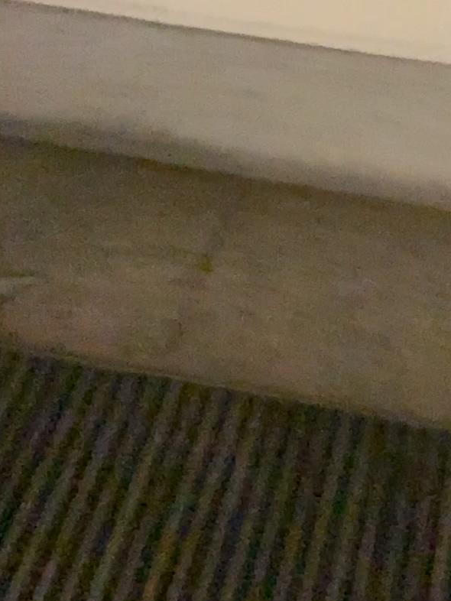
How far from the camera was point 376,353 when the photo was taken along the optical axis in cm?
183

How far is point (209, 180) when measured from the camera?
2130 millimetres

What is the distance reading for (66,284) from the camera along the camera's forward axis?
6.38 feet

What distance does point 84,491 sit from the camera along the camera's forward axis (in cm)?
167

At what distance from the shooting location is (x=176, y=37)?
1.97 meters

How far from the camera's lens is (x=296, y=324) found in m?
1.88

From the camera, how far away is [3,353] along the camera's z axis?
1844 millimetres

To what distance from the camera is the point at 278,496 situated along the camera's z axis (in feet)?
5.44

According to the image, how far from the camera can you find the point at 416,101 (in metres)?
1.95
